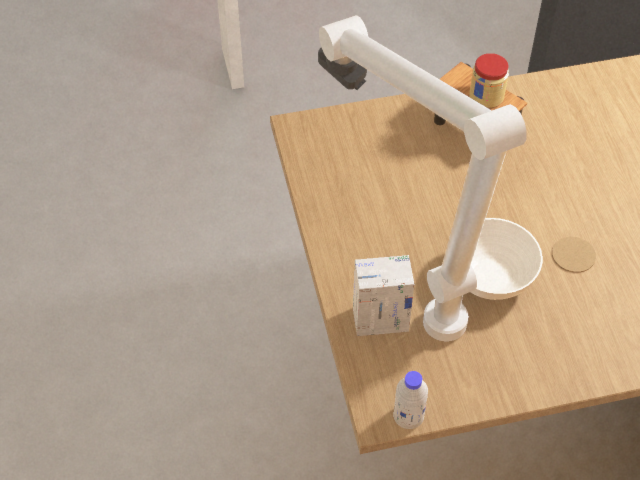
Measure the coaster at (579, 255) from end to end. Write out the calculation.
True size ≈ 8.7 cm
Edges: (552, 255), (595, 255)
Apparent size = 595 - 552 = 43 px
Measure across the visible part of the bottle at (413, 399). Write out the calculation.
True size ≈ 5.4 cm
Edges: (395, 398), (426, 401)
Apparent size = √((426 - 395)² + (401 - 398)²) = 31 px
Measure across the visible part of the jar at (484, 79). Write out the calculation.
True size ≈ 7.2 cm
Edges: (472, 77), (506, 83)
Apparent size = √((506 - 472)² + (83 - 77)²) = 35 px
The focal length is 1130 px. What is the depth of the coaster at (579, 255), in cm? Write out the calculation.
Distance from the camera = focal length · true size / apparent size = 1130 · 8.7 / 43 = 228.6 cm
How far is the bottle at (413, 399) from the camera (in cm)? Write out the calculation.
Distance from the camera = focal length · true size / apparent size = 1130 · 5.4 / 31 = 196.8 cm
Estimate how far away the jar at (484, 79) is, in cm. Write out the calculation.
Distance from the camera = focal length · true size / apparent size = 1130 · 7.2 / 35 = 232.5 cm
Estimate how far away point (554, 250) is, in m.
2.289
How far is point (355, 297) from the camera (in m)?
2.131
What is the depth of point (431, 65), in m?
3.606
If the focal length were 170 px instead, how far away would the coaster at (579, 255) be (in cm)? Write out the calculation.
Distance from the camera = focal length · true size / apparent size = 170 · 8.7 / 43 = 34.4 cm
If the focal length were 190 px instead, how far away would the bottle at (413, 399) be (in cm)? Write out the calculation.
Distance from the camera = focal length · true size / apparent size = 190 · 5.4 / 31 = 33.1 cm
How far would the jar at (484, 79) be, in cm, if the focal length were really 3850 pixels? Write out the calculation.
Distance from the camera = focal length · true size / apparent size = 3850 · 7.2 / 35 = 792.0 cm
